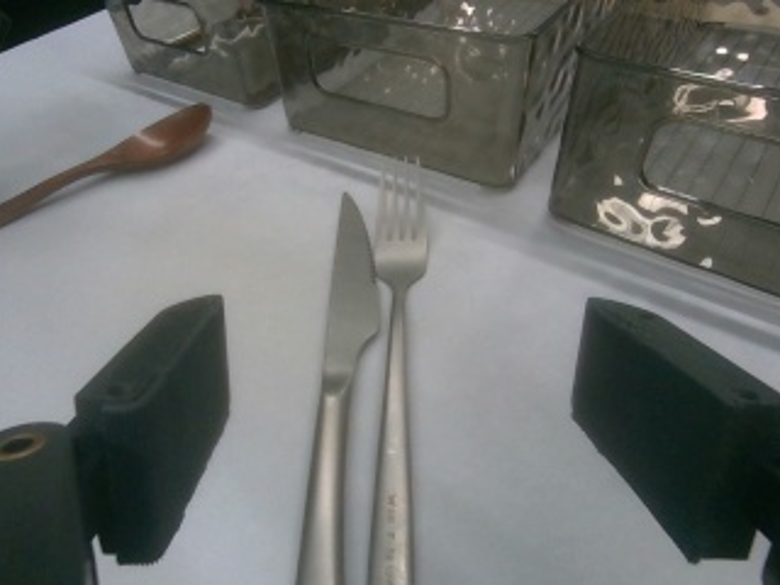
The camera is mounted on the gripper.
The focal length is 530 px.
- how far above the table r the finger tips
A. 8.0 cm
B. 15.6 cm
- A. 8.0 cm
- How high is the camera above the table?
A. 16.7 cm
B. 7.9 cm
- A. 16.7 cm
